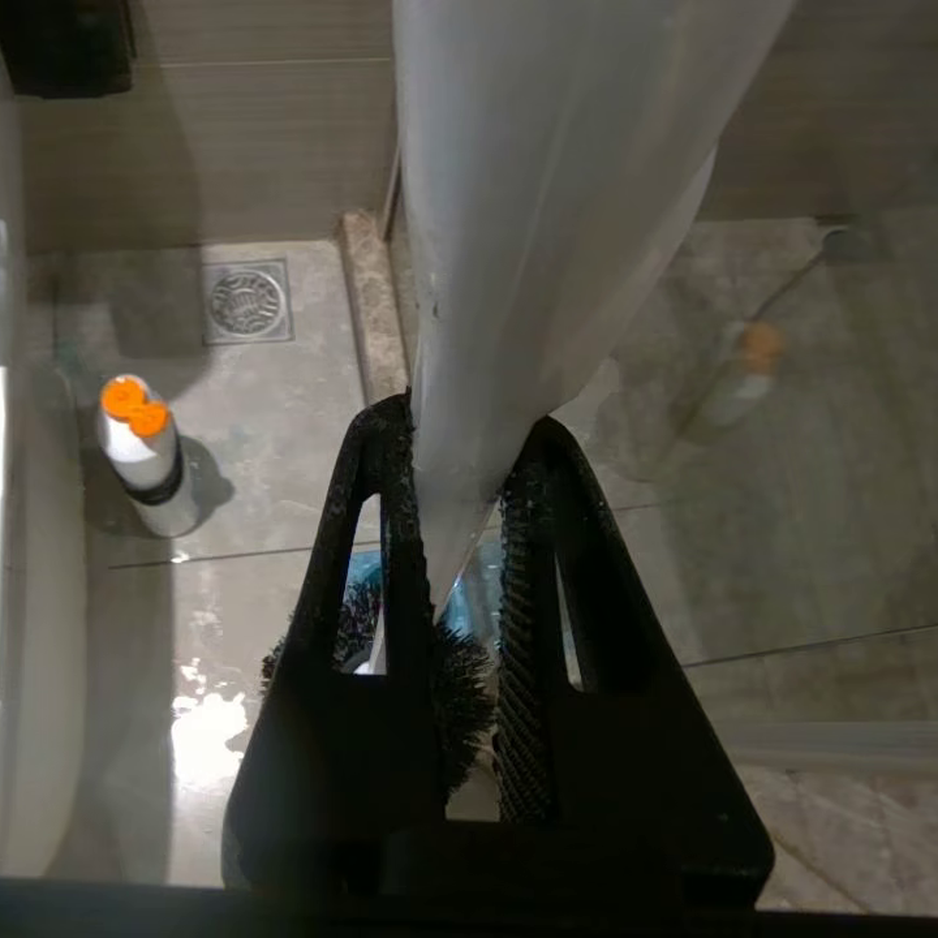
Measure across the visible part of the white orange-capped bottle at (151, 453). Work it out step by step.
Physical size ≈ 5.7 cm
Edges: (116, 473), (180, 437)
Size in the image = √((180 - 116)² + (473 - 437)²) = 73 px
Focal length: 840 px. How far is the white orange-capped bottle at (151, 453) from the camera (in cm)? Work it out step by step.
Distance = focal length · physical size / size in the image = 840 · 5.7 / 73 = 65.6 cm
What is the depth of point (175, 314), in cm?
94.7
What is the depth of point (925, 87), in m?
0.837
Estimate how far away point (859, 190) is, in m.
1.006
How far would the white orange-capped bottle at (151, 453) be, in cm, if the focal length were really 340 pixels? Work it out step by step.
Distance = focal length · physical size / size in the image = 340 · 5.7 / 73 = 26.5 cm
